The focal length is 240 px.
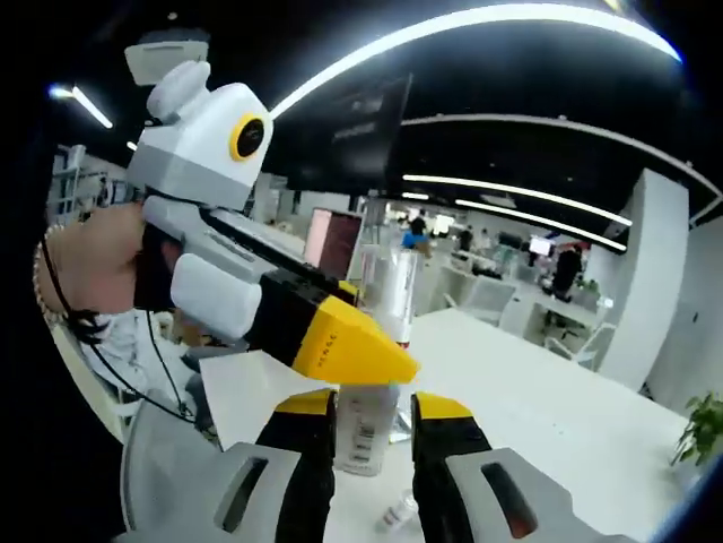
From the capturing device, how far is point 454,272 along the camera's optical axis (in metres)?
2.65

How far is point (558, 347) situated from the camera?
4.630 feet

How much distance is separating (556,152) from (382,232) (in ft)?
10.11

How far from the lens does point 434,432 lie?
71 mm

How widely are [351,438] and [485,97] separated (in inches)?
125.79

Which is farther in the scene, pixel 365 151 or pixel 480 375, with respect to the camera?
pixel 480 375

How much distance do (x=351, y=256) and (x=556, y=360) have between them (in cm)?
96.2

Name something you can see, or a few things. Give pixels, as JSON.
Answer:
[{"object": "little clear vial", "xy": [398, 511]}]

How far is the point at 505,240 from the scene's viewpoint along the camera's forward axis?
5.00 meters

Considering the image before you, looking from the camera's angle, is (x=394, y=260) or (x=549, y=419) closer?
(x=394, y=260)

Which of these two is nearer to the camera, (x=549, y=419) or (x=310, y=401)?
(x=310, y=401)

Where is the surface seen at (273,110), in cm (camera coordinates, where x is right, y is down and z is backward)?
(-152.4, -255.4, -264.6)

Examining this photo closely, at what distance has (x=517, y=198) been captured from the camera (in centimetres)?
459.0

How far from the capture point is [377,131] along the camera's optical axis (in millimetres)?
526

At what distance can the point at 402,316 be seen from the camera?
0.348 feet

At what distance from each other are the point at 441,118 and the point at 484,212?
316.5 cm

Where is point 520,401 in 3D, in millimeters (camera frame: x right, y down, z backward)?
(407, 338, -524)

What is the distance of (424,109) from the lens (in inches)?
104.65
